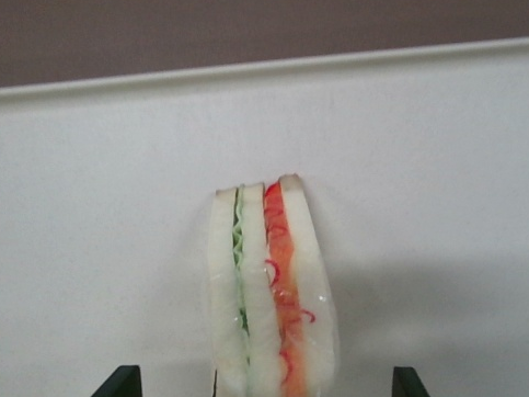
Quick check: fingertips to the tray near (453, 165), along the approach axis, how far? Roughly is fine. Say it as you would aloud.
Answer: nine centimetres
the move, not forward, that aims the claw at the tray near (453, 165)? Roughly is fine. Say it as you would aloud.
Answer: right: ten centimetres, then up: eight centimetres
